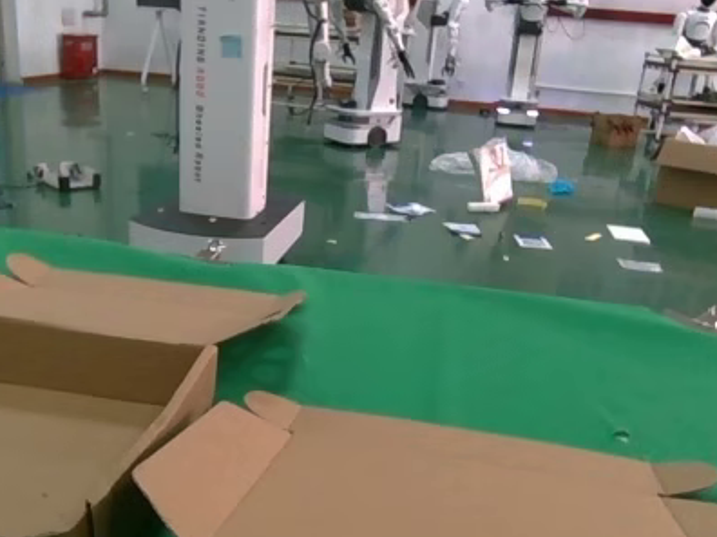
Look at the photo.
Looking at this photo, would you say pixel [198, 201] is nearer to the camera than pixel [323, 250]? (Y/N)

Y

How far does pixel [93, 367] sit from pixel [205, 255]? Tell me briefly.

The direct distance between pixel [205, 255] and pixel [93, 367] works out to 1.96 metres.

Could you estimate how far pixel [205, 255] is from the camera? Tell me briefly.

The camera is separated from pixel [205, 255] by 2.42 metres.

